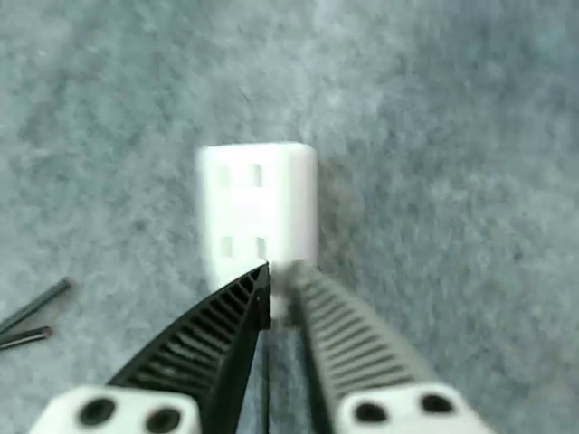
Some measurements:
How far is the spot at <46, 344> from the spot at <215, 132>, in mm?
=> 109 millimetres
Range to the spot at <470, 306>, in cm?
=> 12.5 centimetres
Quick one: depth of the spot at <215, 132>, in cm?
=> 14.0 centimetres
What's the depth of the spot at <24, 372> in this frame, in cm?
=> 16.6 centimetres
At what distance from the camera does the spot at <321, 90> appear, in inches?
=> 5.1 inches
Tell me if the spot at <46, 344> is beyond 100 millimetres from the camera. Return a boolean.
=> true
